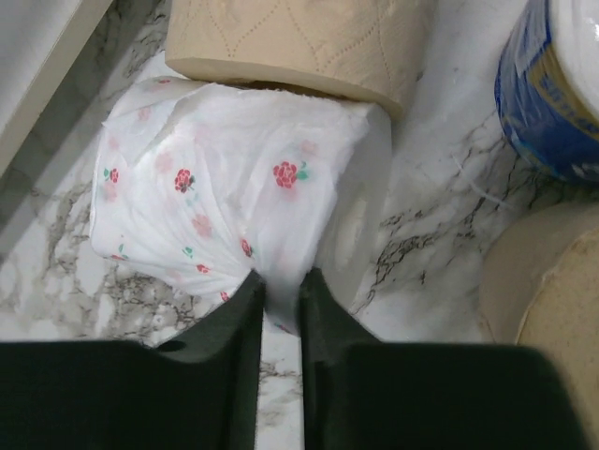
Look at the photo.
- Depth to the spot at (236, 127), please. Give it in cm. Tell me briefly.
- The camera sees the spot at (236, 127) at a depth of 14.1cm.
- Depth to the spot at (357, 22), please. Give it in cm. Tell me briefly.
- The camera sees the spot at (357, 22) at a depth of 12.9cm.
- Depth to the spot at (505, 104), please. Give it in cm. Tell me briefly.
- The camera sees the spot at (505, 104) at a depth of 16.2cm.
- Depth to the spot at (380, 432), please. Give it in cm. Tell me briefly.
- The camera sees the spot at (380, 432) at a depth of 2.9cm.
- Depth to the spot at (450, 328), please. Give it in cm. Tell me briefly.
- The camera sees the spot at (450, 328) at a depth of 20.7cm.
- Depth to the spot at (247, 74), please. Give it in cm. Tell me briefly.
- The camera sees the spot at (247, 74) at a depth of 14.3cm.
